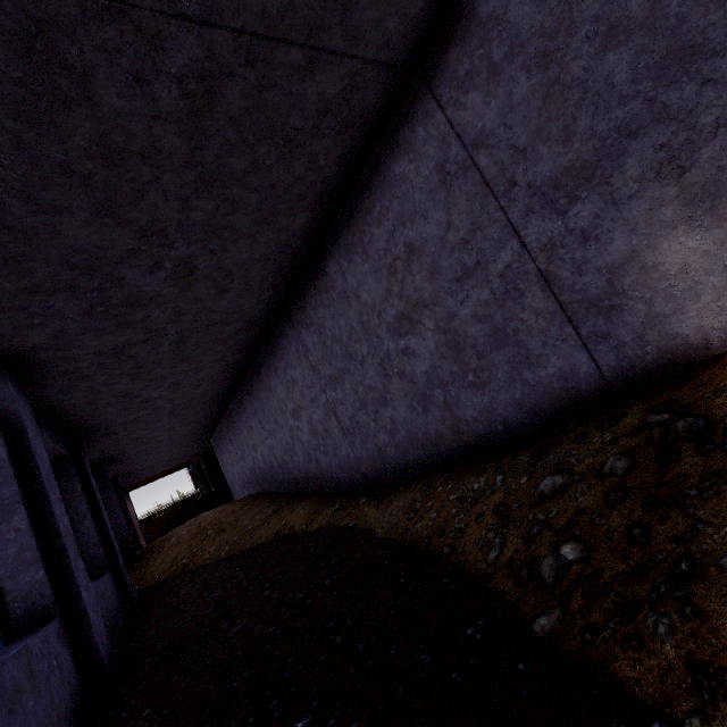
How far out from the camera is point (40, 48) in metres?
1.81

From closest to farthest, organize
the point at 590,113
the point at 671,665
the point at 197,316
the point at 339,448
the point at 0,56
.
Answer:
1. the point at 671,665
2. the point at 0,56
3. the point at 590,113
4. the point at 197,316
5. the point at 339,448

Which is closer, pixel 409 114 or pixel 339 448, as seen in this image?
pixel 409 114

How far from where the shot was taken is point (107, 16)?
182 cm

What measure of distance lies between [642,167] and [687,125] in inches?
9.4

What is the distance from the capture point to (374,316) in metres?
4.39

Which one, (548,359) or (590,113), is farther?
(548,359)

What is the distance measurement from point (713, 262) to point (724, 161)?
50 centimetres

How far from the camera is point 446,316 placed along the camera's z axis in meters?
3.51

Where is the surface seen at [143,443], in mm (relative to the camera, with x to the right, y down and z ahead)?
(-6481, 2361, 10719)

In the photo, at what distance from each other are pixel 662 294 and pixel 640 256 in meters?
0.27

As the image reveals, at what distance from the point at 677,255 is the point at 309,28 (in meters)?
2.62

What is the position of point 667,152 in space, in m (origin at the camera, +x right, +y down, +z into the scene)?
(1.65, -1.15, 1.98)

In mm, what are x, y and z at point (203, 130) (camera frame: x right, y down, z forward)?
(-1141, -1669, 2600)

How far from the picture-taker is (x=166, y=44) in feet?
6.68

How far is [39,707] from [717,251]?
16.3 feet

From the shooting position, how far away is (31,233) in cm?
273

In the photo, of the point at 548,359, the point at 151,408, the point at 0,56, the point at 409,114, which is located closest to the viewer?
the point at 0,56

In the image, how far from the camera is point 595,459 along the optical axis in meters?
2.16

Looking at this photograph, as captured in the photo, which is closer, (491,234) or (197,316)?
(491,234)

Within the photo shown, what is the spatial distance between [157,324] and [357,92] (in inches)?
144

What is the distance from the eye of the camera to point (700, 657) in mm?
1077

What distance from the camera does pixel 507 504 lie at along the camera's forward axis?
101 inches
